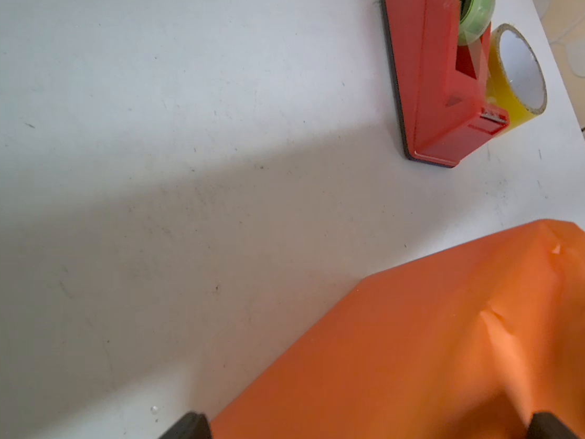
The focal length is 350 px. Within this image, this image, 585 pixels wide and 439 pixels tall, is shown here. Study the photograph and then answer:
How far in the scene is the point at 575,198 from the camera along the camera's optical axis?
406 mm

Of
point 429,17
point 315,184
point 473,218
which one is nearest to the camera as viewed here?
point 315,184

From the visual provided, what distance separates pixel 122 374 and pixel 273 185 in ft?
0.368

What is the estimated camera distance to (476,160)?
1.043 ft

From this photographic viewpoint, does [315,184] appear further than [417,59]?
No

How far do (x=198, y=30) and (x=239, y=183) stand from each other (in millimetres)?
87

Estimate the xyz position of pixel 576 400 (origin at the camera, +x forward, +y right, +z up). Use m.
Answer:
(0.090, 0.088, -0.053)

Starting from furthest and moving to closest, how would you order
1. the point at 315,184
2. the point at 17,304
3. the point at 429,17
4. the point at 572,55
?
the point at 572,55 → the point at 429,17 → the point at 315,184 → the point at 17,304

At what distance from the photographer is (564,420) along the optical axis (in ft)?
0.283

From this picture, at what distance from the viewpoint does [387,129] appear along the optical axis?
0.893 ft

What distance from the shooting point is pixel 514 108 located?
0.967 ft

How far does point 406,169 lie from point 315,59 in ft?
0.336

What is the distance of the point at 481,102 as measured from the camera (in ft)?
0.739

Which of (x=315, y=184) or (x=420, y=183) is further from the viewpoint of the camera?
(x=420, y=183)

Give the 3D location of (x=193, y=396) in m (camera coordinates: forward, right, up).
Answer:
(0.172, -0.043, -0.076)

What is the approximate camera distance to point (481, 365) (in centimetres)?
8.8

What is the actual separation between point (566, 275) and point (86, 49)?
230 millimetres

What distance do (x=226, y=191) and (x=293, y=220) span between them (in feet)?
0.133

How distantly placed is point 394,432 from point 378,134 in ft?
0.715

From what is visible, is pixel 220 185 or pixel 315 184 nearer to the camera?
pixel 220 185

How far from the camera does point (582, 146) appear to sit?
0.460 m

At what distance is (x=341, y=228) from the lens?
0.229 metres

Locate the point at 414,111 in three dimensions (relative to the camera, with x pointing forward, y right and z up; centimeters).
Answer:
(26.2, 9.6, 7.9)
